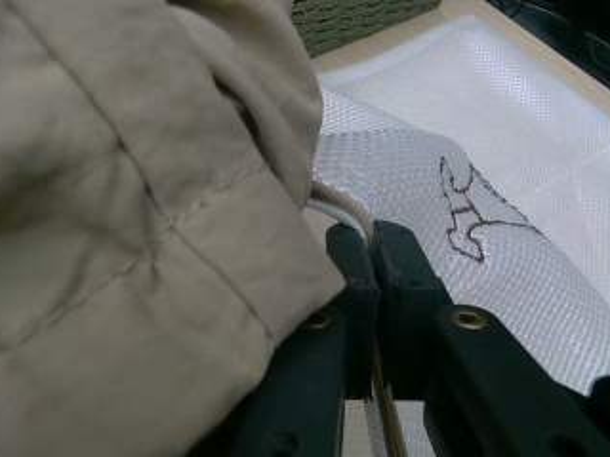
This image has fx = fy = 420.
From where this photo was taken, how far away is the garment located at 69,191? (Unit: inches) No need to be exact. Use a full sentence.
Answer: Relative to the camera, the garment located at 69,191 sits at a depth of 2 inches.
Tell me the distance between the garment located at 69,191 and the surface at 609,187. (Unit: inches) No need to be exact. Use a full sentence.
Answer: The distance from the garment located at 69,191 to the surface at 609,187 is 14 inches.
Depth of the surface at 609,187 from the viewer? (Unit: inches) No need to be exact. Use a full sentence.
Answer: From the viewpoint of this photo, the surface at 609,187 is 12 inches away.
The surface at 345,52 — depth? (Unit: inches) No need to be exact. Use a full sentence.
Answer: The estimated depth of the surface at 345,52 from the camera is 14 inches.
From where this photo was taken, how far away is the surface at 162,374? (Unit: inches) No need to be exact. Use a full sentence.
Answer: From where the picture was taken, the surface at 162,374 is about 2 inches away.
